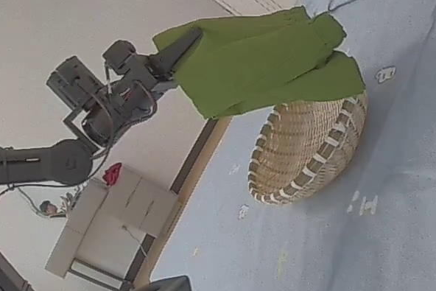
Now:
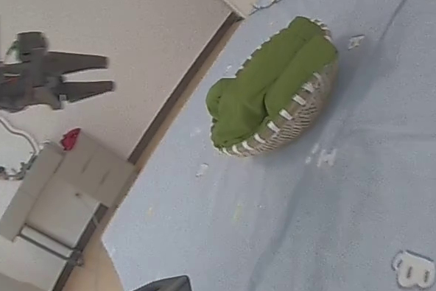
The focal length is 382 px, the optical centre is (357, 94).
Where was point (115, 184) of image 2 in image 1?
[160, 214]
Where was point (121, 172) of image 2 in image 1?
[165, 202]
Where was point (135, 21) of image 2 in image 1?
hidden
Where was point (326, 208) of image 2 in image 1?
[372, 260]
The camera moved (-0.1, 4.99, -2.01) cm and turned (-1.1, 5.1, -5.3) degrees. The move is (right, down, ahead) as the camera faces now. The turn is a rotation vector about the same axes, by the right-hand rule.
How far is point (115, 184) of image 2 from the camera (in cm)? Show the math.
Match in image 1: (160, 214)
Lens distortion: too large to triangulate
Depth ~ 293.6 cm
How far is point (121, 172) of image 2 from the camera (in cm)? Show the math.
Match in image 1: (165, 202)
Lens distortion: too large to triangulate
Depth ~ 297.9 cm
